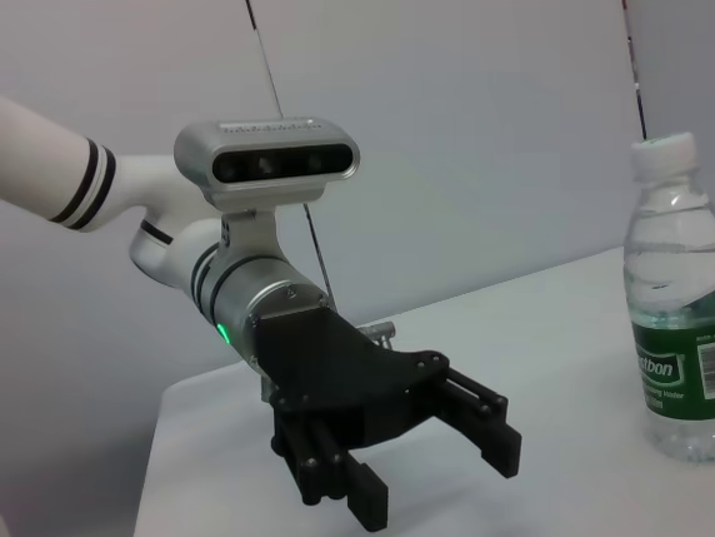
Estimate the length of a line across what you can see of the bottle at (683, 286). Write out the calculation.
Real size ≈ 17.7 cm
Opposite edges: (661, 139), (711, 461)
Size in pixels = √((711 - 661)² + (461 - 139)²) = 326 px
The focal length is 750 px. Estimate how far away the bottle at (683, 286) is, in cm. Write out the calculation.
Distance = focal length · real size / size in pixels = 750 · 17.7 / 326 = 40.7 cm
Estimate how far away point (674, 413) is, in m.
0.41
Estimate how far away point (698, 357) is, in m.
0.40
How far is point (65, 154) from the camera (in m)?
0.51
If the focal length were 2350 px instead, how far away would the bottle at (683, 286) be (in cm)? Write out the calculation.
Distance = focal length · real size / size in pixels = 2350 · 17.7 / 326 = 127.6 cm
